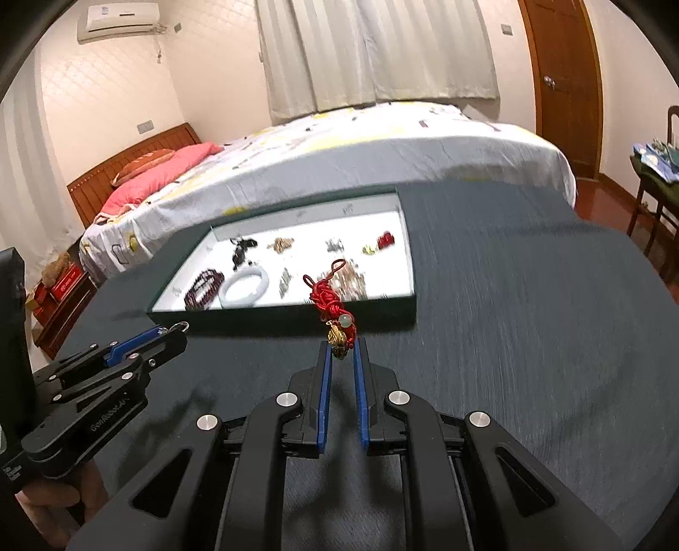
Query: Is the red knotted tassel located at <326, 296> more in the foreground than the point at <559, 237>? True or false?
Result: True
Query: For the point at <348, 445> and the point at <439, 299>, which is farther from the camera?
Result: The point at <439, 299>
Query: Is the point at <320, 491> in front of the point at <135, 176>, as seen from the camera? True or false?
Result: True
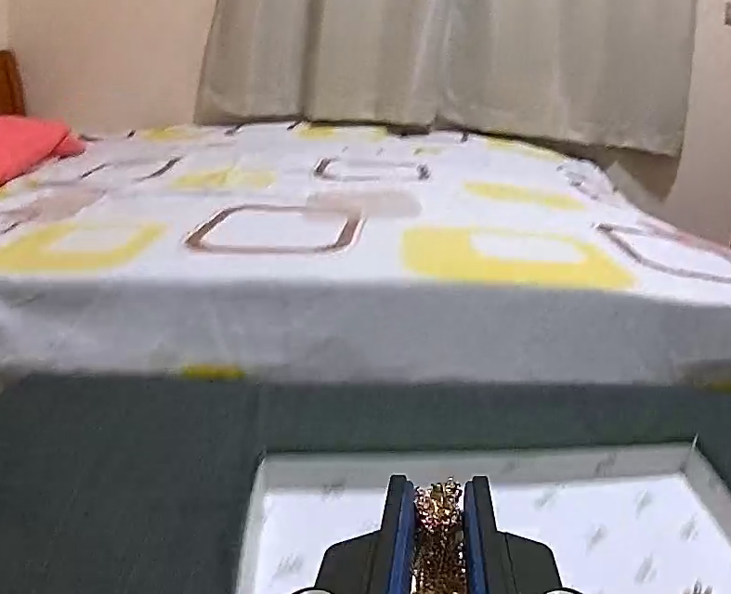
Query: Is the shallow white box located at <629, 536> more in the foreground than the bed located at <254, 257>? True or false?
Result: True
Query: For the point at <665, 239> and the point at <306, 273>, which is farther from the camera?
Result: The point at <665, 239>
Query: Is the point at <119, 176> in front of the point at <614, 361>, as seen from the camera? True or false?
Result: False
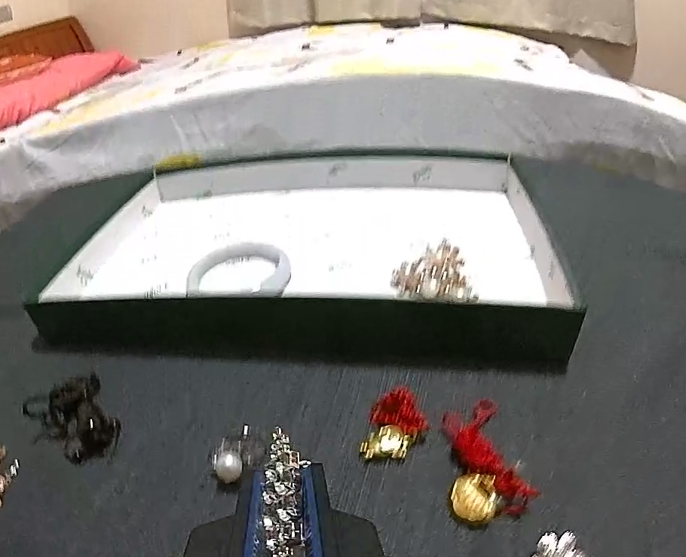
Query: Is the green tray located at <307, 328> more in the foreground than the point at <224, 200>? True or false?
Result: True
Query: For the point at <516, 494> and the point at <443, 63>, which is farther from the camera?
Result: The point at <443, 63>
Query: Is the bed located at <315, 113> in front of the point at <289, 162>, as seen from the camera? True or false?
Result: False
